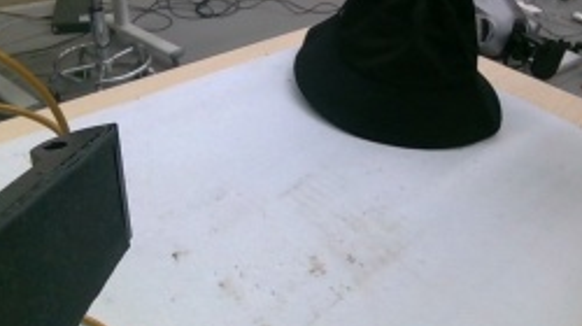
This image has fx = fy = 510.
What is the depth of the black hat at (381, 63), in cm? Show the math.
Actual size ≈ 21.8 cm
Edges: (300, 85), (475, 39)
Apparent size = sqrt((475 - 300)^2 + (85 - 39)^2) = 181 px
Depth = focal length * actual size / apparent size = 510 * 21.8 / 181 = 61.4 cm
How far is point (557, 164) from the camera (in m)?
0.57
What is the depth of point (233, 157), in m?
0.53
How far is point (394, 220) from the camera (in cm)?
47.0
